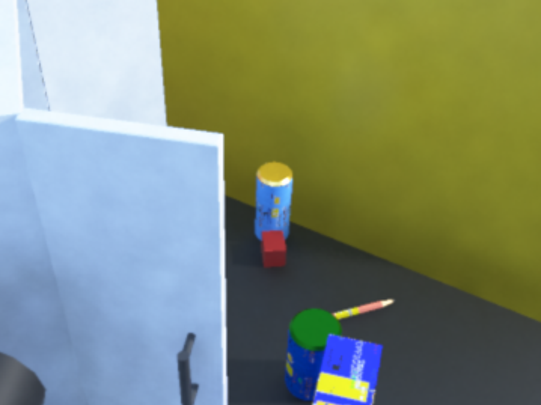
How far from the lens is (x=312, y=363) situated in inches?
37.28

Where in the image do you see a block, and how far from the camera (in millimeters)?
[273,247], 1159 millimeters

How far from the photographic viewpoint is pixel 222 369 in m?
0.731

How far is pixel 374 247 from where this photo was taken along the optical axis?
4.567 ft

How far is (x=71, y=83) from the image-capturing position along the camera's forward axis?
92.4 cm

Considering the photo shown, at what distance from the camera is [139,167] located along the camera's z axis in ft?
1.855

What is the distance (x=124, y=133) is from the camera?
1.788 ft

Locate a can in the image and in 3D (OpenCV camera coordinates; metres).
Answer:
(273, 197), at (0.004, -0.007, 1.139)

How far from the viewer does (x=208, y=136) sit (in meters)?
0.545

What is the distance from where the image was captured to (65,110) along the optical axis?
3.095 ft
